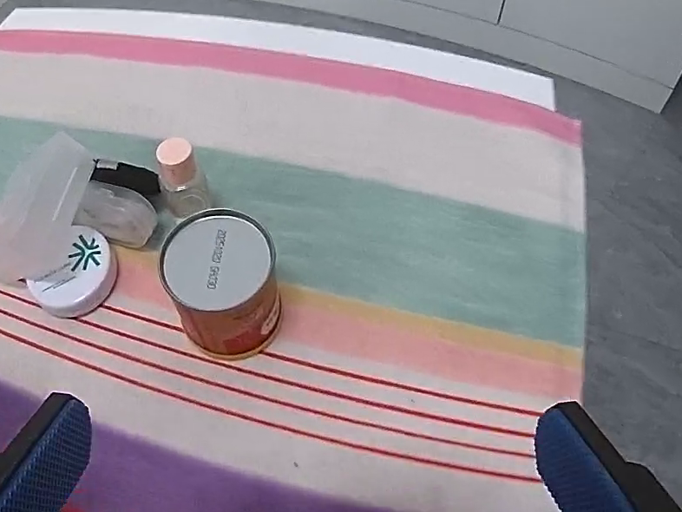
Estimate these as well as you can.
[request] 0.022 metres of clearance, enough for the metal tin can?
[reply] No.
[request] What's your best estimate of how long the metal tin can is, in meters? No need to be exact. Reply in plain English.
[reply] The actual length of the metal tin can is close to 0.08 metres.
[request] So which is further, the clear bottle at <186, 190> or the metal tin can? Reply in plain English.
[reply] Of the clear bottle at <186, 190> and the metal tin can, the one sitting further away is the clear bottle.
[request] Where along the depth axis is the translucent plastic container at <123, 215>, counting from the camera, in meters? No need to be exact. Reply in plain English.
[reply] Seen from the camera, the translucent plastic container at <123, 215> lies at a depth of 0.30 metres.
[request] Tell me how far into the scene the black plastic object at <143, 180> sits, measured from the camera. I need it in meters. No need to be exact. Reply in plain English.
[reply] Measured from the camera, the black plastic object at <143, 180> is 0.31 metres away.
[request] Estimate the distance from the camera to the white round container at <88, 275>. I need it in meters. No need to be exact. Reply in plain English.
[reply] The white round container at <88, 275> appears at a camera distance of 0.29 metres.
